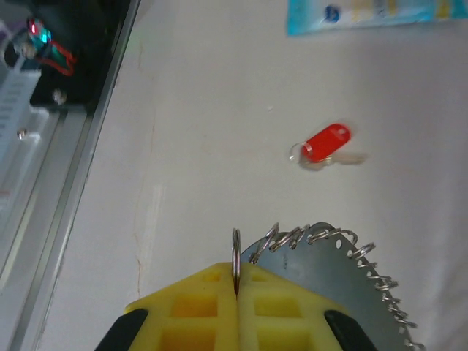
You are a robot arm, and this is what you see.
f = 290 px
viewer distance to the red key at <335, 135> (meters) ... 0.25
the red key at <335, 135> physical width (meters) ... 0.02
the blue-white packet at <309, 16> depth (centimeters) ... 31
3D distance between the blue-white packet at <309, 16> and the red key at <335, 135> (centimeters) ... 15
